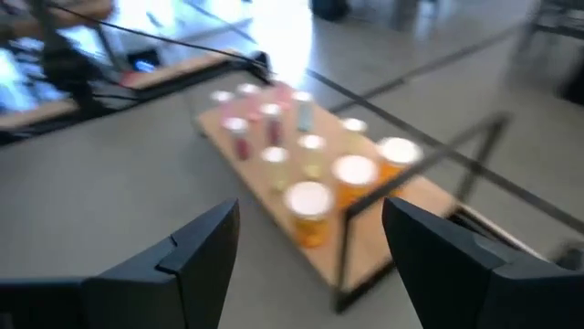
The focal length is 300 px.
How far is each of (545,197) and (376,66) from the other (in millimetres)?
1535

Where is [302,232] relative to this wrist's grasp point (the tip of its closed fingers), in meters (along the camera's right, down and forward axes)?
(0.003, 0.055, 0.212)

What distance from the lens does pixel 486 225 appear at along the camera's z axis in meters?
0.363

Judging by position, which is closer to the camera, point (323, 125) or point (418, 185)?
point (418, 185)

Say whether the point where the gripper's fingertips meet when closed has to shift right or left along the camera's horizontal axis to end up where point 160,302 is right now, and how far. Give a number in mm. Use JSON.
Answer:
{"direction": "left", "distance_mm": 34}

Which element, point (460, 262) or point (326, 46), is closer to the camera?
point (460, 262)

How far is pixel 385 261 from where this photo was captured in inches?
12.37

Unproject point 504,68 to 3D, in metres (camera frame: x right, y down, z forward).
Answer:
(1.645, -0.736, 2.255)

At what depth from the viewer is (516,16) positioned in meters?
2.873

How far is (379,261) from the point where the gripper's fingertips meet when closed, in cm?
23.5

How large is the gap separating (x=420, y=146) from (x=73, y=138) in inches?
63.77

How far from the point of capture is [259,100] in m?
0.554

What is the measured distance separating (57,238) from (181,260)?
469 millimetres

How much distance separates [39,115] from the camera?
627 mm

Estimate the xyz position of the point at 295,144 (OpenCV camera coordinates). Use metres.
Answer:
(0.008, -0.030, 0.458)

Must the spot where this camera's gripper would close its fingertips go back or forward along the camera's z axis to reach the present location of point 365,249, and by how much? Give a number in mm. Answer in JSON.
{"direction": "forward", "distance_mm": 214}

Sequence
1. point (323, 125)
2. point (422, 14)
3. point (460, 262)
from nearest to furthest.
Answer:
point (460, 262), point (323, 125), point (422, 14)

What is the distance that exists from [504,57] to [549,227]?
1.703 metres

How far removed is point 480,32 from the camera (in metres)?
2.748

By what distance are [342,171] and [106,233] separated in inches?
13.41

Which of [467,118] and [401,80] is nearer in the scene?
[467,118]

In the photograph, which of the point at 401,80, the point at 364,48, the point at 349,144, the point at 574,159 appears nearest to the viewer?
the point at 349,144

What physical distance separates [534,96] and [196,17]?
314.2 cm

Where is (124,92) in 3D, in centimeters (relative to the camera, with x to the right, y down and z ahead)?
(-37.3, -16.1, 66.8)

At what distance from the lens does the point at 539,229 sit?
1.265 meters

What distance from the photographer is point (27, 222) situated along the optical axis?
436 millimetres

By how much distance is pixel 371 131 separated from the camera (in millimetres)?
1841
